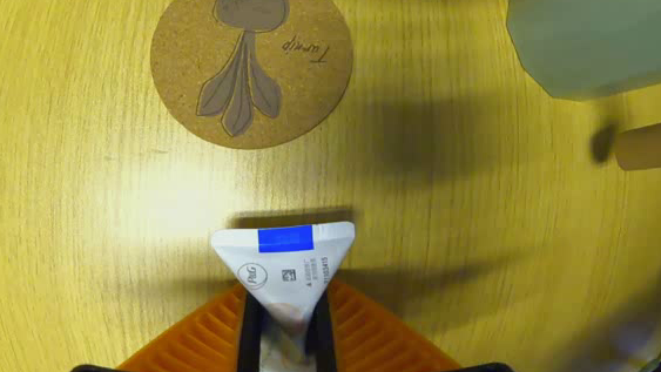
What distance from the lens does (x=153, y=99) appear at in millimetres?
141

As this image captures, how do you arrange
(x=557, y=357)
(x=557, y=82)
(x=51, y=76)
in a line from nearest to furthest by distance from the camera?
1. (x=51, y=76)
2. (x=557, y=82)
3. (x=557, y=357)

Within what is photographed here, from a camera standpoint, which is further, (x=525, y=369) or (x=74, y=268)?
(x=525, y=369)

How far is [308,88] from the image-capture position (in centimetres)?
15.2

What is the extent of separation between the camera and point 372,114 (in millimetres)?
157

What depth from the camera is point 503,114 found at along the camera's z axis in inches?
6.64

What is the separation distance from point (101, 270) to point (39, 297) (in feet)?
0.146

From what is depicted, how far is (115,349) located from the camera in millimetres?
144

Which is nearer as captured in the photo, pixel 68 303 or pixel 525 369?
pixel 68 303

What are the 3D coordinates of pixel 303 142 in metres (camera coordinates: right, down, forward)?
(-0.011, -0.020, 0.153)

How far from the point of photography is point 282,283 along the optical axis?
0.431 ft

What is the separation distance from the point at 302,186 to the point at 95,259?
0.327ft

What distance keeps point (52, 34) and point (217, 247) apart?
138 millimetres

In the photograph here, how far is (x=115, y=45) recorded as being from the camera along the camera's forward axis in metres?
0.135

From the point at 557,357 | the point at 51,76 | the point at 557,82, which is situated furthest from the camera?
the point at 557,357

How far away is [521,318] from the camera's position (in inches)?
7.03

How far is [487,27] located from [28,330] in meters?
0.297

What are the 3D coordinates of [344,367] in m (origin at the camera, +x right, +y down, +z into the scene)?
(0.005, 0.061, 0.099)

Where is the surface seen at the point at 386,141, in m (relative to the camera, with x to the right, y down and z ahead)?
(0.024, -0.021, 0.159)

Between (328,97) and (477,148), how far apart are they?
0.075 metres

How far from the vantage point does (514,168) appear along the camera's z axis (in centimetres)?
17.1

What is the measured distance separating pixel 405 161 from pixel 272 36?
3.31 inches
